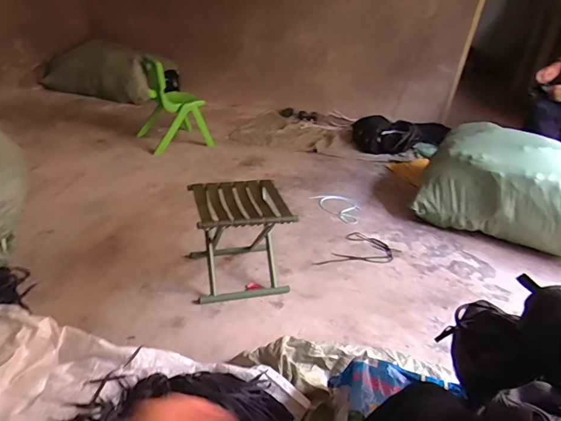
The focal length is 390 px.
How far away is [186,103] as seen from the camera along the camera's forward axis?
7.567ft

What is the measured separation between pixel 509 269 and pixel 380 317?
70.3 cm

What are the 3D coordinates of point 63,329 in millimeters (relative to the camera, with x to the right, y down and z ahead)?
(-599, 328, 1032)

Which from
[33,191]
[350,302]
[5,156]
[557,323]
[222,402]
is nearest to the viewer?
[557,323]

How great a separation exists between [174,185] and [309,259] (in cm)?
83.5

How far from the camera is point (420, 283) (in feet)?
4.925

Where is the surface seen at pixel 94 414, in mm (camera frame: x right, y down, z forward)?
(-410, 449, 831)

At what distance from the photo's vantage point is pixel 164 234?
1.599 m

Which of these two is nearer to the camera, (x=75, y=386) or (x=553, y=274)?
(x=75, y=386)

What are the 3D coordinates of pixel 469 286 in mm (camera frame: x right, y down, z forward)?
(706, 284, 1524)

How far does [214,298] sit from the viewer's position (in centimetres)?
127.8

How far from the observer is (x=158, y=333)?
1.133 m

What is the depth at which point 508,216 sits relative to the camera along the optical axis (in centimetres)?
164.0

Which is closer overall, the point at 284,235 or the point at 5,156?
the point at 5,156

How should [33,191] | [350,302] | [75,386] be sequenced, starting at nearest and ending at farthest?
[75,386], [350,302], [33,191]

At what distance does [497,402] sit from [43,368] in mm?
1005

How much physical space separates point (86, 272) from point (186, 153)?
1171 mm

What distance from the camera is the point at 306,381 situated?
973mm

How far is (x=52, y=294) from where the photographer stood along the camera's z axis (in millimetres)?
1211

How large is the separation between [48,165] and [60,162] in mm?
64

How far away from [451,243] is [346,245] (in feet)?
1.613

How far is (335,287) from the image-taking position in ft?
4.614

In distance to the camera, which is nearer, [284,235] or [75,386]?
[75,386]
